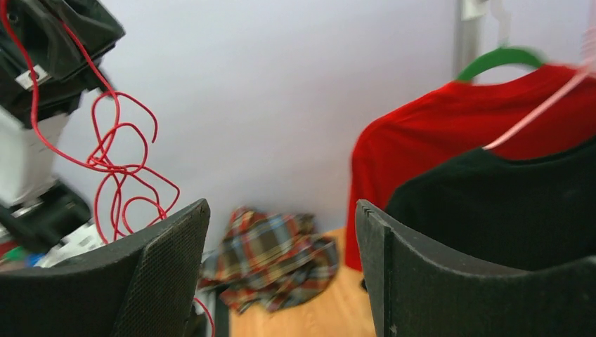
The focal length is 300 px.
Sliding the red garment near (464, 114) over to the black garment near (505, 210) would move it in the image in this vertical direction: down.
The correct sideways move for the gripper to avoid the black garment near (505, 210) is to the left.
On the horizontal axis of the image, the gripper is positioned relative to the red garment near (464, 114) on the left.
